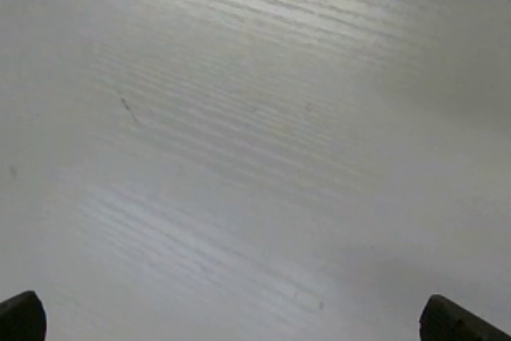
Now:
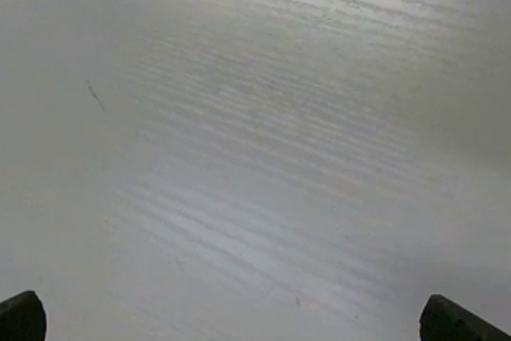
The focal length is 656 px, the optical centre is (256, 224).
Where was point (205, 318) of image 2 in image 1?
[226, 321]
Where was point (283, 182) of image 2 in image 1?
[313, 195]
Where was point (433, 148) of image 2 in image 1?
[457, 170]
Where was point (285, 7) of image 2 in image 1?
[325, 37]
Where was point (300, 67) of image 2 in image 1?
[336, 92]
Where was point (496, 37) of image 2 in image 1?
out of view
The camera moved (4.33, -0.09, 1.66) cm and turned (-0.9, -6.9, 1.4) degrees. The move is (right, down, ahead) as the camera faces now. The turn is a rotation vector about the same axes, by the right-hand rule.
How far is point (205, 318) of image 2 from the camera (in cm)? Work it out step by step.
Match in image 1: (226, 321)
Lens distortion: small
Corrected for the turn = (226, 321) rotated by (0.9, 6.9, -1.4) degrees = (307, 310)
Parallax in x = 307 - 205 = 102 px
Pixels from centre = 307 - 256 = 51 px
Depth = (focal length * move right - pixels from centre * move ahead) / parallax = (656 * 4.33 - 51 * 1.66) / 102 = (2840.48 - 84.66) / 102 = 2755.82 / 102 = 27.0 cm
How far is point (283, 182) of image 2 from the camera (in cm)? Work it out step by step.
Match in image 1: (313, 195)
Lens distortion: small
Corrected for the turn = (313, 195) rotated by (0.9, 6.9, -1.4) degrees = (393, 182)
Parallax in x = 393 - 283 = 110 px
Pixels from centre = 393 - 256 = 137 px
Depth = (focal length * move right - pixels from centre * move ahead) / parallax = (656 * 4.33 - 137 * 1.66) / 110 = (2840.48 - 227.42) / 110 = 2613.06 / 110 = 23.8 cm
